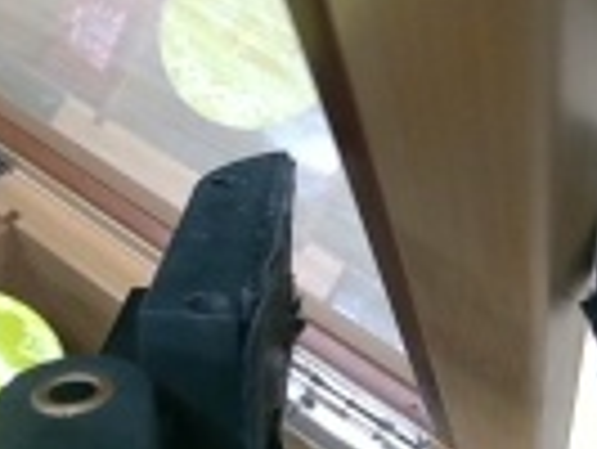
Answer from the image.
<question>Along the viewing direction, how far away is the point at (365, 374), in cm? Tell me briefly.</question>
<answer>Looking through the camera, the point at (365, 374) is about 22 centimetres away.</answer>
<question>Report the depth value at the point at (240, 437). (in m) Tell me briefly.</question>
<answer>Relative to the camera, the point at (240, 437) sits at a depth of 0.07 metres.</answer>
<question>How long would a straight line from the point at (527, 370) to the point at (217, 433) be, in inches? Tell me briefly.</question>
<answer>The 3D distance between the point at (527, 370) and the point at (217, 433) comes to 2 inches.</answer>
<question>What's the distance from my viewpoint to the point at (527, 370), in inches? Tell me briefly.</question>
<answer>The z-distance from the camera to the point at (527, 370) is 4 inches.</answer>
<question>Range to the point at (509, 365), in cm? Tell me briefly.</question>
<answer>The point at (509, 365) has a depth from the camera of 11 centimetres.</answer>
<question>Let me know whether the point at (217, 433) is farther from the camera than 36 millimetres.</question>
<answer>yes</answer>
